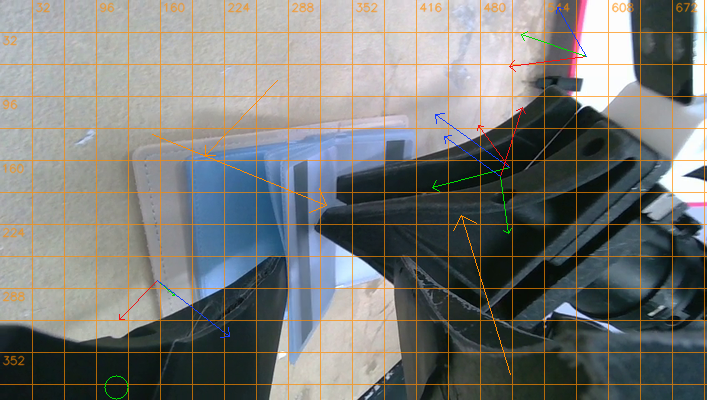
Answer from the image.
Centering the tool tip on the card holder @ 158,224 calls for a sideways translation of 2.8 inches left.
